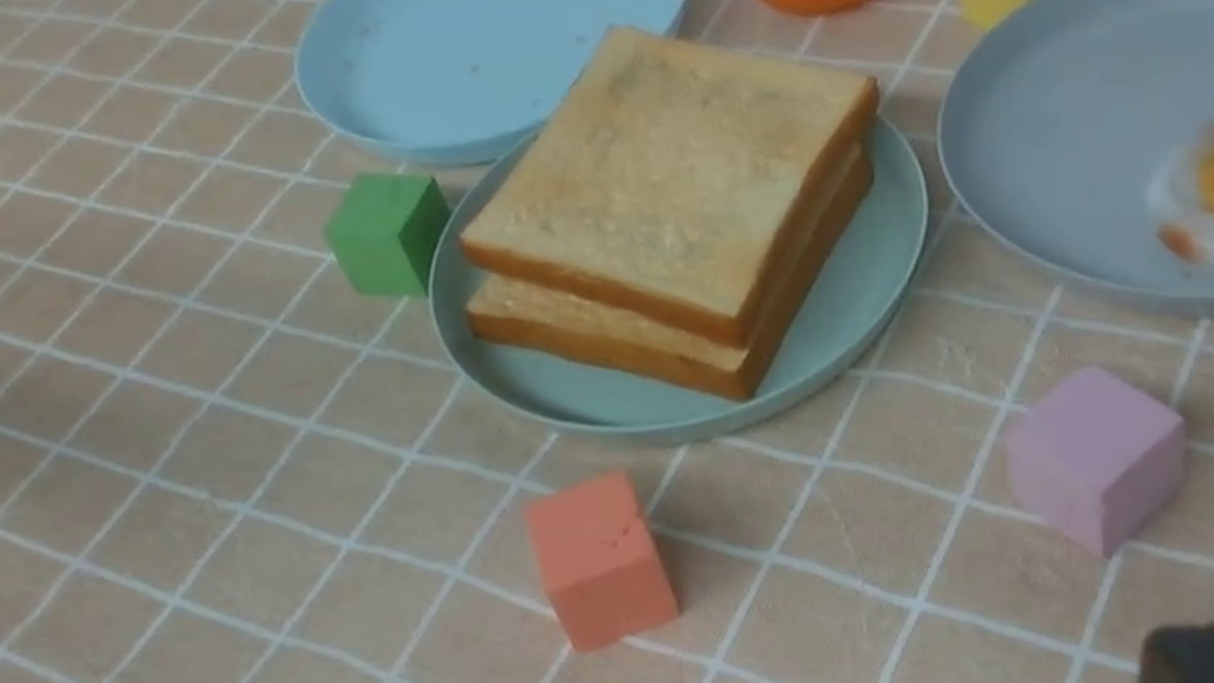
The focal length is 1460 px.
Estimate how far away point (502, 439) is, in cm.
51.3
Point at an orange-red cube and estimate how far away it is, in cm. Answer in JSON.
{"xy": [602, 559], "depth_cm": 42.6}
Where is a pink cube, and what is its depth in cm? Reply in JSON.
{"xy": [1096, 457], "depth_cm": 40.8}
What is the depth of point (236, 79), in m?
0.709
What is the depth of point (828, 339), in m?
0.503
